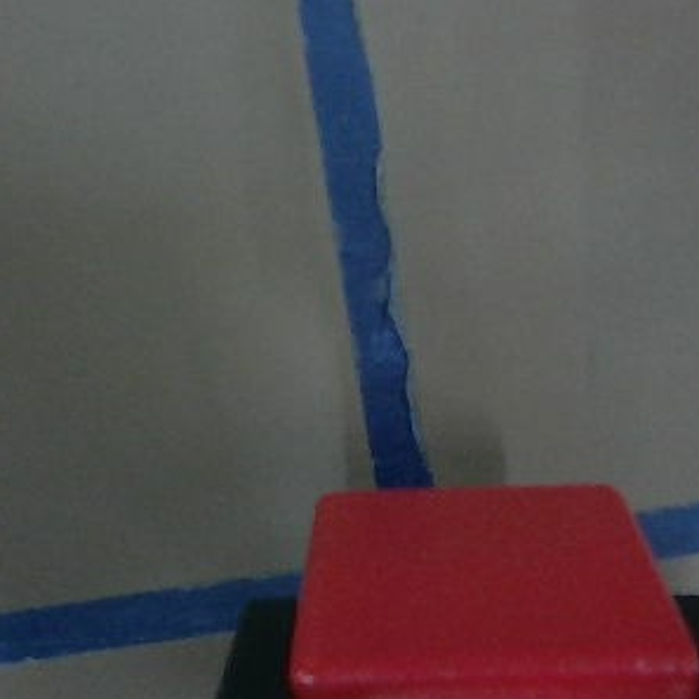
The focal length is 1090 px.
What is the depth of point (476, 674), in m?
0.128
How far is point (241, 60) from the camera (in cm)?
17.1
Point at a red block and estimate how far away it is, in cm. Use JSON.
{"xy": [495, 671], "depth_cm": 12.8}
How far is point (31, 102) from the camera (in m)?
0.172
